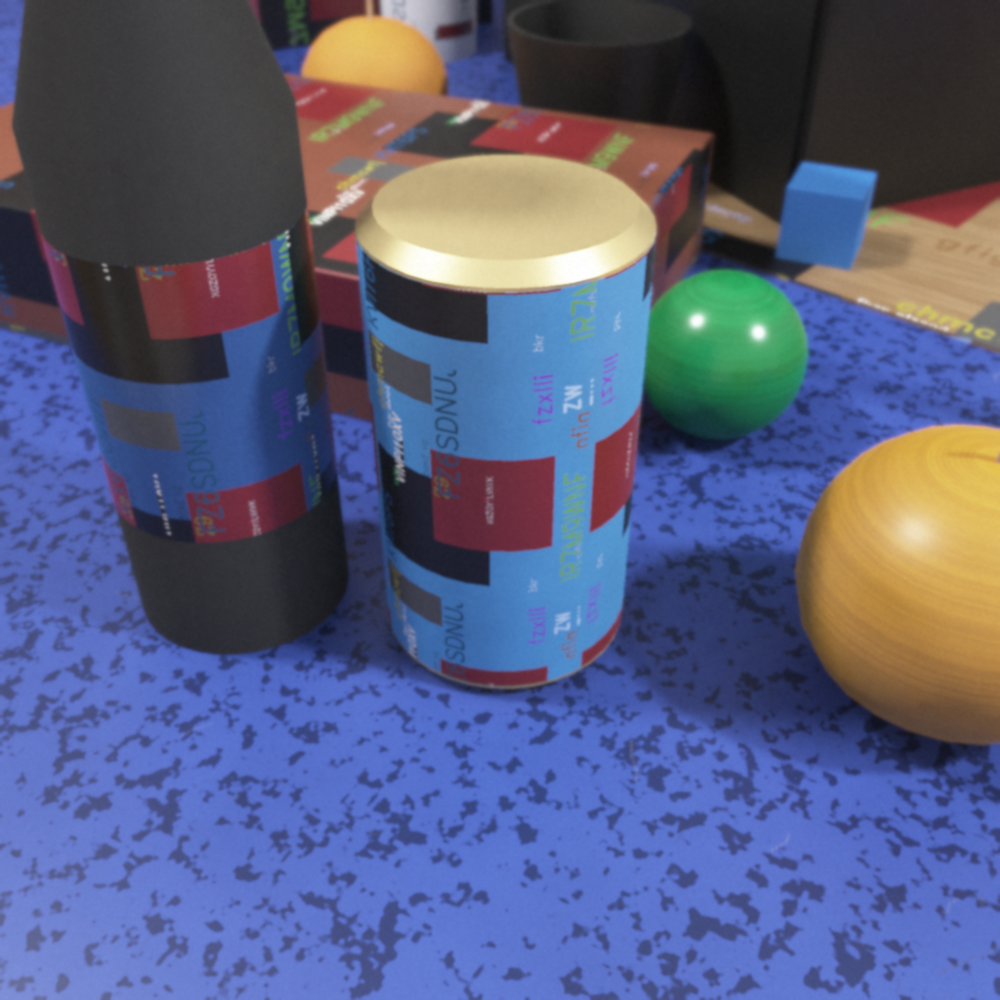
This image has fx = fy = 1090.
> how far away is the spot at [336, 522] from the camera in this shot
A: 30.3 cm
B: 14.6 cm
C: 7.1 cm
A
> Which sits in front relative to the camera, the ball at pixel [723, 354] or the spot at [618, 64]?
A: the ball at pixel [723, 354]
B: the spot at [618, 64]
A
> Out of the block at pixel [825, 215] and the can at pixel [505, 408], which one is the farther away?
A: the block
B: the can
A
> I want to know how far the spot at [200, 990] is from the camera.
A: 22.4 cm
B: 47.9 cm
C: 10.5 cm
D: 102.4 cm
A
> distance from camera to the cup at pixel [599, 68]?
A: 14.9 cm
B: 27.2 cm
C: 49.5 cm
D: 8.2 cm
C
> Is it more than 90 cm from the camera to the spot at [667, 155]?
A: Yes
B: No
B
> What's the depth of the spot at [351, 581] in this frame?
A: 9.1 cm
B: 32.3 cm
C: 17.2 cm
B
